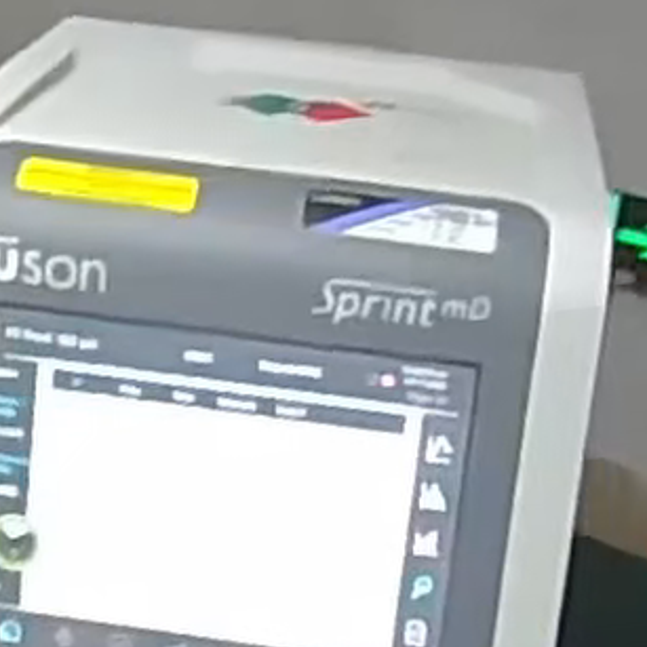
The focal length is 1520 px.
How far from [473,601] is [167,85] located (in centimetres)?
26.7

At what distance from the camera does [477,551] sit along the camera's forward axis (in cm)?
53.2

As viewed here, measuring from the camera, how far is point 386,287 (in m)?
0.525

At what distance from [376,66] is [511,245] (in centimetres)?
20.6

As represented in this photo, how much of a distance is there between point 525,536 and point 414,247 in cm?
10.8

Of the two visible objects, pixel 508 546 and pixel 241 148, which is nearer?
pixel 508 546

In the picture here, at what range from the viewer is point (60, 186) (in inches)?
21.02

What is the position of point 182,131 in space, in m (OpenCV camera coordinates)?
(-0.056, -0.076, 0.610)

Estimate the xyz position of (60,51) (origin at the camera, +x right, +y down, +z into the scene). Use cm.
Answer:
(-11.8, -12.1, 68.4)

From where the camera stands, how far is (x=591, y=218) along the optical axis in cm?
53.2

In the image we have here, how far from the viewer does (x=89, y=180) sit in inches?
21.09

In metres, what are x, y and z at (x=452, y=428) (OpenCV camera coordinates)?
(0.045, 0.037, 0.528)

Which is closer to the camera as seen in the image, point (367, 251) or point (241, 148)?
point (367, 251)

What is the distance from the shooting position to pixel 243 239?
529 mm

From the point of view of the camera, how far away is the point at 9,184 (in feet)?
1.753

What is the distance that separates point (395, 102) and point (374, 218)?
0.490 ft

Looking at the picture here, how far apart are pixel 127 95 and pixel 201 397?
16.4 centimetres

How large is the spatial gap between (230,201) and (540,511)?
15.3cm

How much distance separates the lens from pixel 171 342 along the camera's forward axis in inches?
21.02

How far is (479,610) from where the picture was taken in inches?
21.02
